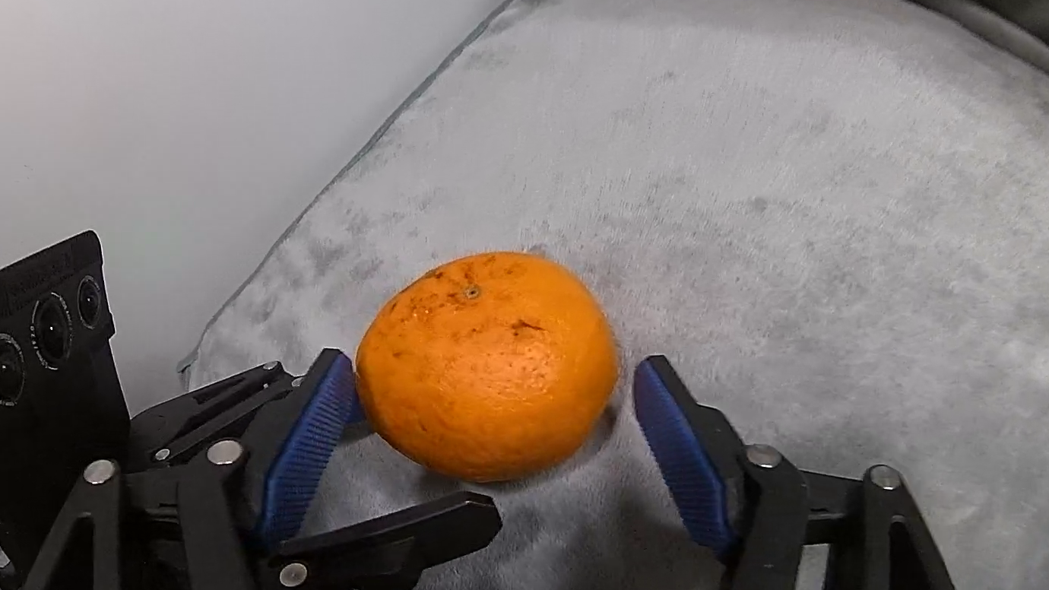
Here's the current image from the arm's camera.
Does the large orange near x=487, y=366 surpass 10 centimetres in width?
no
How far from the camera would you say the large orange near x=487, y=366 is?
around 10.4 centimetres
